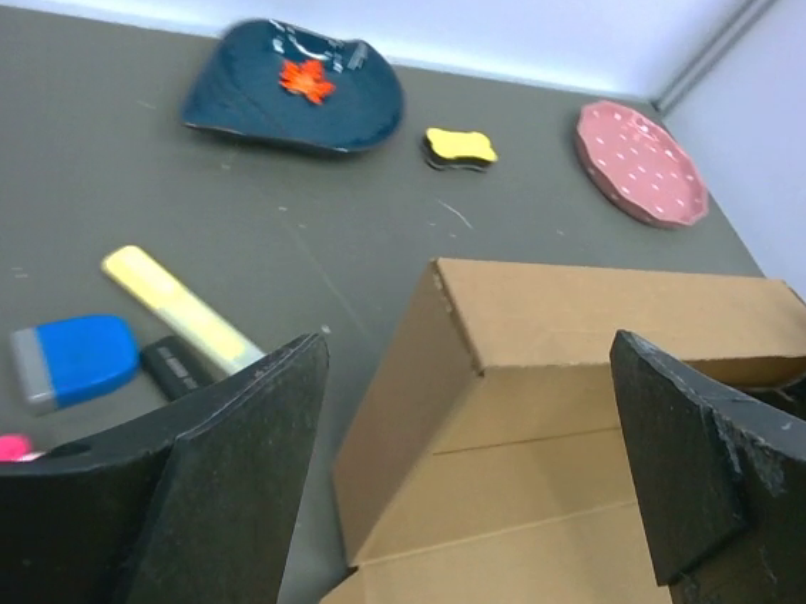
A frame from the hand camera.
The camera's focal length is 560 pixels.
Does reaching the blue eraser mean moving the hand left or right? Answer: left
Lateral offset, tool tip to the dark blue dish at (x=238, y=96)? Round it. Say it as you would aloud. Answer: left: nineteen centimetres
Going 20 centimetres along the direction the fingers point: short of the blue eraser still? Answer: no
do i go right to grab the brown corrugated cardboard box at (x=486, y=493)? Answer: yes
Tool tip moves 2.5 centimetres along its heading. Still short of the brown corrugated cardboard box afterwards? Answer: yes
